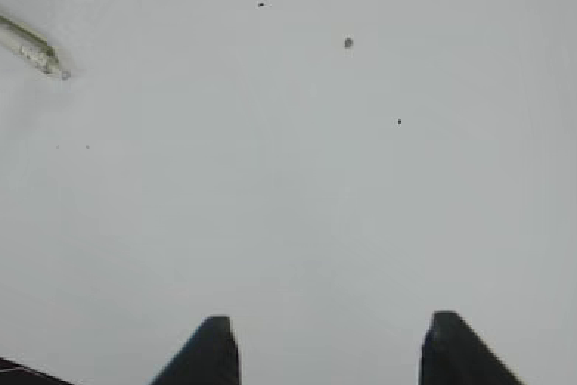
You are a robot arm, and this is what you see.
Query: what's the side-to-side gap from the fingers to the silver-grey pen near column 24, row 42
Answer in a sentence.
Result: For the fingers to line up with the silver-grey pen near column 24, row 42, the hand should shift 0.17 metres to the left.
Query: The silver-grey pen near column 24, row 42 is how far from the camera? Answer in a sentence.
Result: The camera sees the silver-grey pen near column 24, row 42 at a depth of 0.42 metres.
